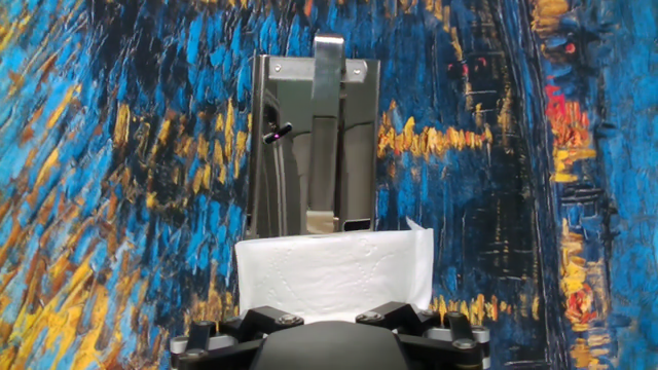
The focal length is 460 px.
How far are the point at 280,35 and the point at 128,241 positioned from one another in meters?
0.204

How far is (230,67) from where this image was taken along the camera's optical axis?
0.377 metres

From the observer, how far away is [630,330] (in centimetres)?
37.8

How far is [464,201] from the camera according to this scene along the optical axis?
1.248 feet

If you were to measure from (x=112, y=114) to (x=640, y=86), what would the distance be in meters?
0.439

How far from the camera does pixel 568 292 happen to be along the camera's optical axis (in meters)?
0.379

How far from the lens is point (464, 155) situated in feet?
1.260

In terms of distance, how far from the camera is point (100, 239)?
360mm

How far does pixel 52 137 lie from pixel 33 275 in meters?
0.108

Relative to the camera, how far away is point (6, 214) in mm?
358

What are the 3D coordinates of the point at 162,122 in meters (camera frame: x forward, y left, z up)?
(0.370, 0.135, 0.055)

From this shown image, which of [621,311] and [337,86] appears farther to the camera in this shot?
[621,311]

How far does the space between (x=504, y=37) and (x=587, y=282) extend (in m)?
0.214

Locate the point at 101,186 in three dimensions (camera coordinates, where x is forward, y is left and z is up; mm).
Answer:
(363, 181, 4)

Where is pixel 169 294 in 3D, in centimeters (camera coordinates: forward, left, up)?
(36.0, 12.7, -7.9)

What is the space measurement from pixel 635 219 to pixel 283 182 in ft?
0.963

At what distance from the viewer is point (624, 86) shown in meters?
0.397

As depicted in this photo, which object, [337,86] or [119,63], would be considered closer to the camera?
[337,86]

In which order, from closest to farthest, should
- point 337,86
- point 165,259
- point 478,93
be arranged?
1. point 337,86
2. point 165,259
3. point 478,93

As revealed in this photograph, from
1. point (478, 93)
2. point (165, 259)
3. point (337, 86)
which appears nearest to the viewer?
point (337, 86)

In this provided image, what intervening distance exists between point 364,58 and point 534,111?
0.487 feet

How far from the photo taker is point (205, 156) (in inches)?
14.58
